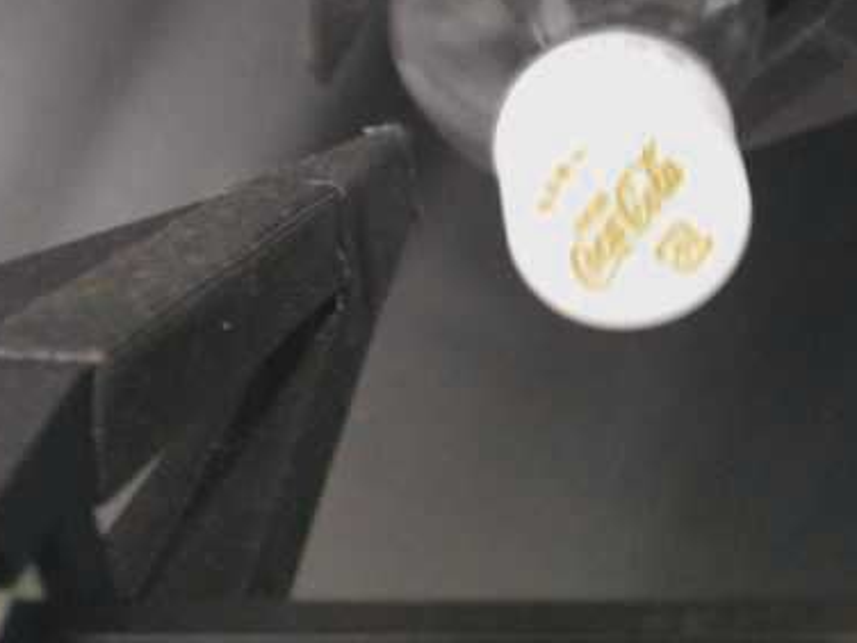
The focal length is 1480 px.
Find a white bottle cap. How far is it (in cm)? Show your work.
Location: (621, 213)
Edges: (580, 34), (658, 325)
Size in the image = sqrt((658 - 580)**2 + (325 - 34)**2) = 301 px
Real size ~ 3.9 cm
Depth = focal length * real size / size in the image = 1480 * 3.9 / 301 = 19.2 cm
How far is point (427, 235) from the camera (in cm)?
38.6
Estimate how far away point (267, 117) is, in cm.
37.0
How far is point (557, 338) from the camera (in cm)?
40.0
